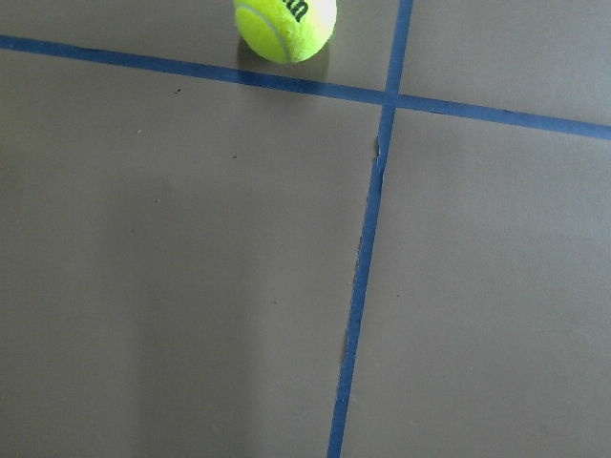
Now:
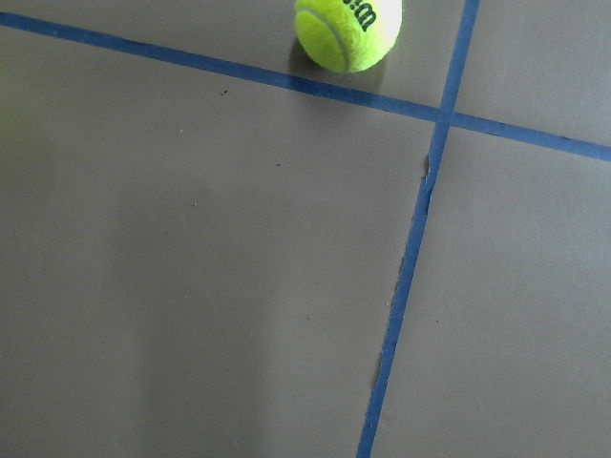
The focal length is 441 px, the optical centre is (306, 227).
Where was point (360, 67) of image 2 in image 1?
[301, 56]
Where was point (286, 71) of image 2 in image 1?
[235, 66]
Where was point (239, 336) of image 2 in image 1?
[210, 324]
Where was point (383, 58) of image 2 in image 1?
[324, 47]
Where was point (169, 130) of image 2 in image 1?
[127, 131]
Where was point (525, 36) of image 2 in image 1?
[461, 16]
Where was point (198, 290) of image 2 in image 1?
[167, 283]
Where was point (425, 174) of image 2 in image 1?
[376, 155]
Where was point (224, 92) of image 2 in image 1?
[177, 90]
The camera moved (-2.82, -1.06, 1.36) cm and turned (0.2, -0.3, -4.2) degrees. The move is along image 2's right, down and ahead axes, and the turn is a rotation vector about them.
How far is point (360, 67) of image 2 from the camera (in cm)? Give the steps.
Same point in image 1: (301, 56)
Lens distortion: small
With the camera's turn undone = (301, 56) rotated by (-0.2, 0.3, 4.2) degrees = (316, 58)
Shift in x = 316 - 360 = -44 px
Pixels from centre = 316 - 306 = 10 px
Depth = (focal length × move right - pixels from centre × move ahead) / shift = (441 × (-2.82) - 10 × 1.36) / (-44) = (-1243.62 - 13.6) / (-44) = -1257.22 / (-44) = 28.6 cm
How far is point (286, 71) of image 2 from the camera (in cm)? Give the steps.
Same point in image 1: (235, 66)
Lens distortion: small
With the camera's turn undone = (235, 66) rotated by (-0.2, 0.3, 4.2) degrees = (249, 63)
Shift in x = 249 - 286 = -37 px
Pixels from centre = 249 - 306 = -57 px
Depth = (focal length × move right - pixels from centre × move ahead) / shift = (441 × (-2.82) - (-57) × 1.36) / (-37) = (-1243.62 - (-77.52)) / (-37) = -1166.1 / (-37) = 31.5 cm
